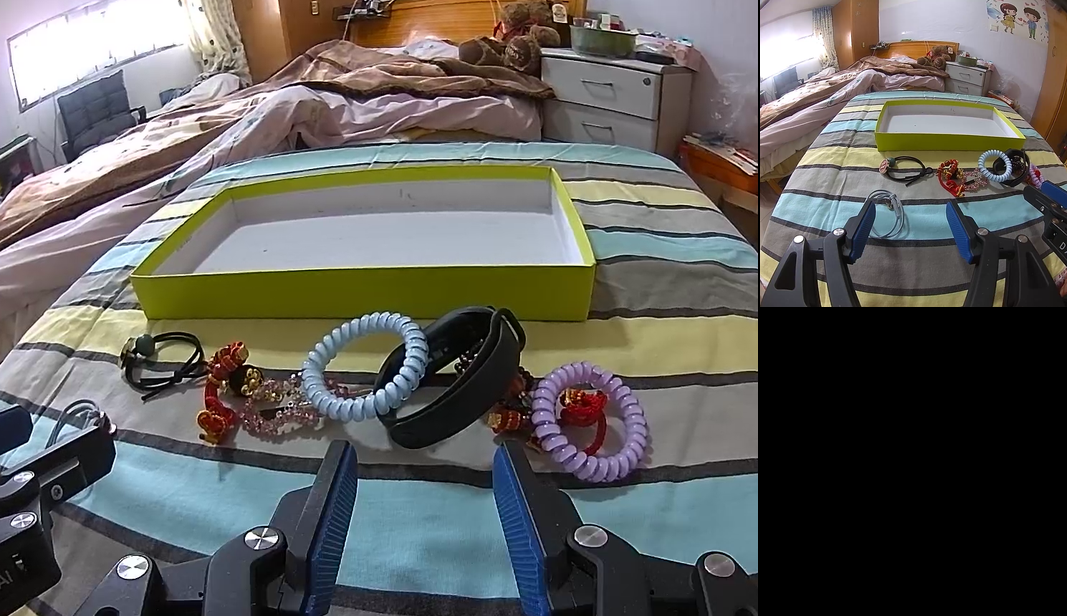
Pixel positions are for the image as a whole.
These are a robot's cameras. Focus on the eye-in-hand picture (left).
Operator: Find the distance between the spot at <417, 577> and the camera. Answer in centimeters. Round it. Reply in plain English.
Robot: The estimated depth of the spot at <417, 577> from the camera is 12 cm.
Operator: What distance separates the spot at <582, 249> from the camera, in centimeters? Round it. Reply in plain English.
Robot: The spot at <582, 249> sits 22 cm from the camera.
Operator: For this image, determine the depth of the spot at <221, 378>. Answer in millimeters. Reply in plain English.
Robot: The camera is separated from the spot at <221, 378> by 196 mm.
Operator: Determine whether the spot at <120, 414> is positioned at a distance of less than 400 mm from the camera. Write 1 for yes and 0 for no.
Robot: 1
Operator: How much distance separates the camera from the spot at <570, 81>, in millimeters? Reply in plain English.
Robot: From the lens, the spot at <570, 81> is about 1118 mm away.
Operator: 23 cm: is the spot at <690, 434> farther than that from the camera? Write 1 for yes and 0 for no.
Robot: 0
